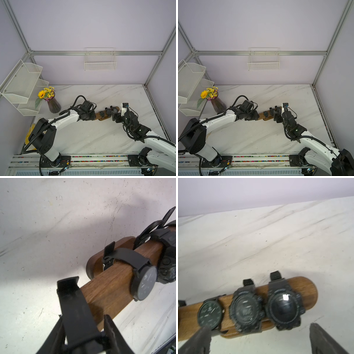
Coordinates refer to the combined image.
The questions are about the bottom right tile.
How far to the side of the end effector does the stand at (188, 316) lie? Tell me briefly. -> Around 11.8 centimetres to the left.
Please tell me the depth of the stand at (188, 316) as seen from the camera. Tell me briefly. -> Somewhere near 20.2 centimetres.
